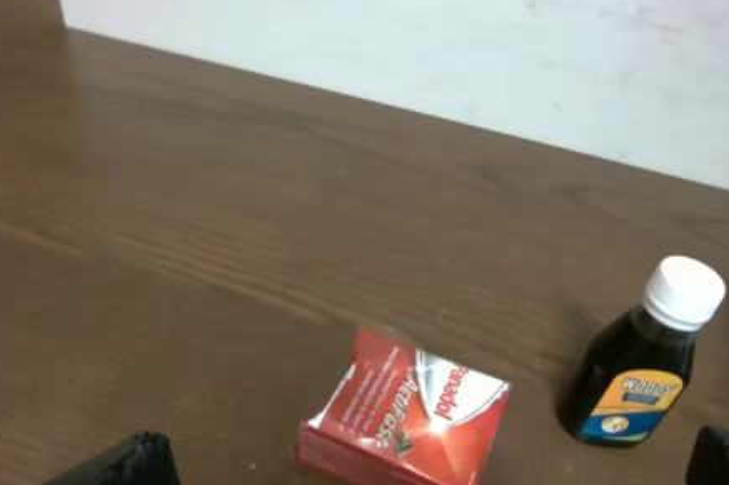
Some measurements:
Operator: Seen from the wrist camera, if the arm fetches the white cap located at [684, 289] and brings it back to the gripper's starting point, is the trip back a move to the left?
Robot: Yes
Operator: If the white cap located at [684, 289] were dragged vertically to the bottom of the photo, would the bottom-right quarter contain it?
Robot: Yes
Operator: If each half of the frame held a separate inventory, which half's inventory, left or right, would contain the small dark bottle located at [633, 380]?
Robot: Right
